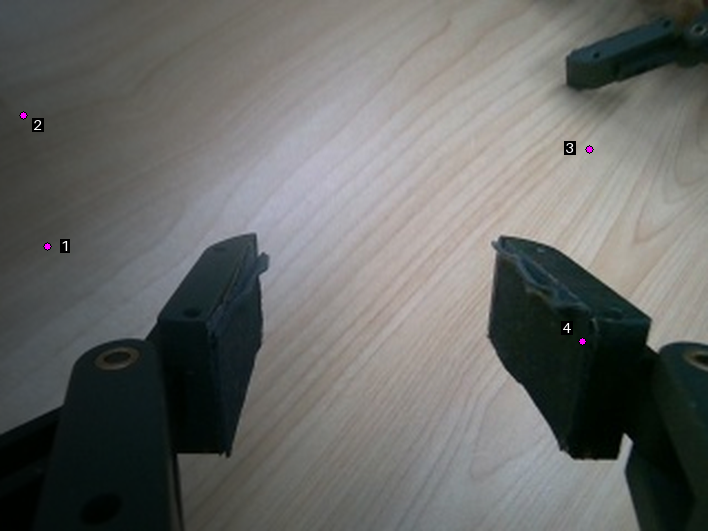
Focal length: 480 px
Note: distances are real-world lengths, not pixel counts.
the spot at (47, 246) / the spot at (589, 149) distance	22.4 centimetres.
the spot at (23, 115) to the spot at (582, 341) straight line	17.8 centimetres.
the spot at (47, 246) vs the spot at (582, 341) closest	The spot at (582, 341).
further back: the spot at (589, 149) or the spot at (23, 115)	The spot at (589, 149).
